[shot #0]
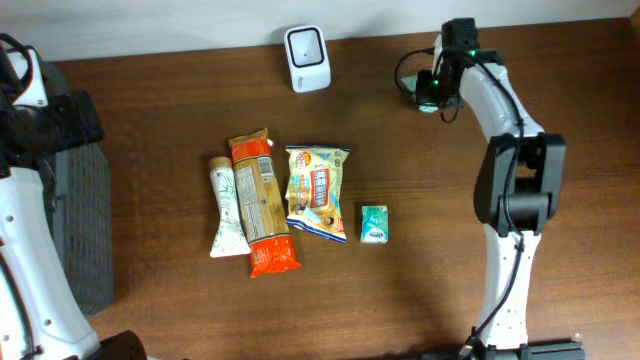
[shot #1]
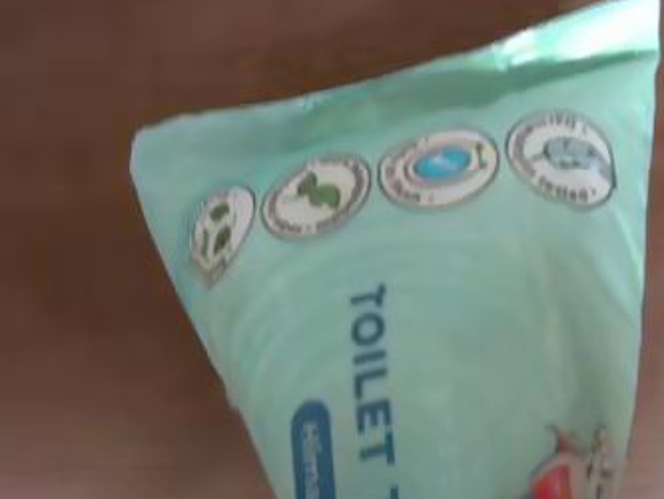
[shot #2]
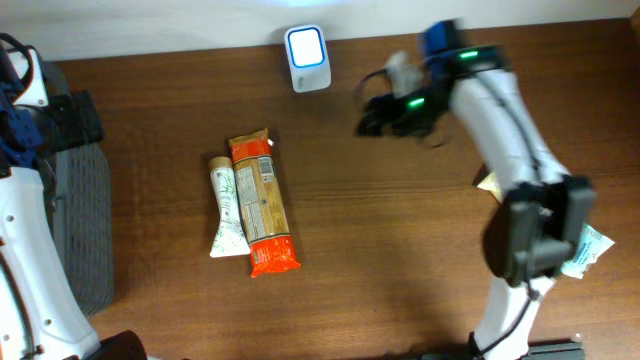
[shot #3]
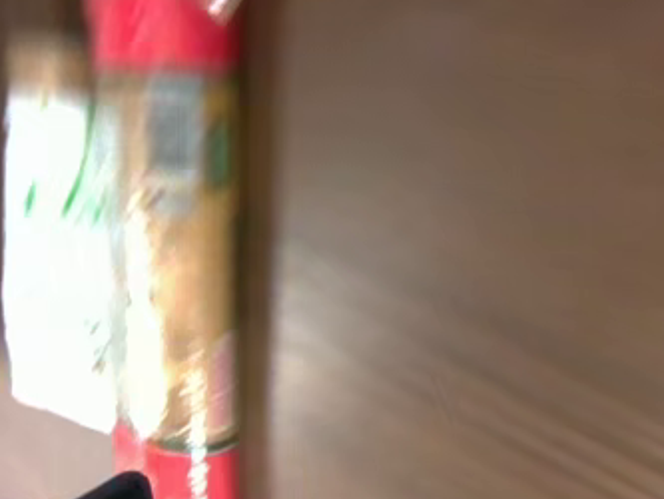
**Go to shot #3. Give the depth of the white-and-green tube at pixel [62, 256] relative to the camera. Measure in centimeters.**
37.2cm

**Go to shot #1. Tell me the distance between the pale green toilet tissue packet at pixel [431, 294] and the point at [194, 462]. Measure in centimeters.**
8.3cm

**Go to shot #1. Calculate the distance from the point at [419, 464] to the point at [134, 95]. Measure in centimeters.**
10.2cm

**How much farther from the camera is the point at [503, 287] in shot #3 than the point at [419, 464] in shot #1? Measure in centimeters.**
18.0cm

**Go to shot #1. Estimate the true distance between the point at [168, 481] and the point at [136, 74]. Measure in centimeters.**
8.3cm

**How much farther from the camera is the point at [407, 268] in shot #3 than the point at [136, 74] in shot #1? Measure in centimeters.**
13.4cm

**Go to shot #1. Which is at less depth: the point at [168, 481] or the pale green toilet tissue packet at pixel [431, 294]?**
the pale green toilet tissue packet at pixel [431, 294]

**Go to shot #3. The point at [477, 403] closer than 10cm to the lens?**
no

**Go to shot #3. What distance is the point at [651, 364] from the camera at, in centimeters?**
21.1cm

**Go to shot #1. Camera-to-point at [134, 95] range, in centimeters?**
13.8cm

